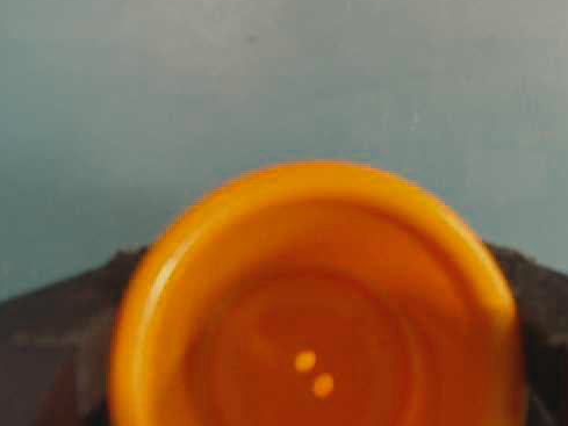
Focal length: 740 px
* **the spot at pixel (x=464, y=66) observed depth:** 10 in
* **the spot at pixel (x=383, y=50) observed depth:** 10 in
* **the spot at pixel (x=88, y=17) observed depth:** 10 in
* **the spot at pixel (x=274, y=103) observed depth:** 10 in
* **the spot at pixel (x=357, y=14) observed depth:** 10 in
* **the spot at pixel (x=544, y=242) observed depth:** 9 in
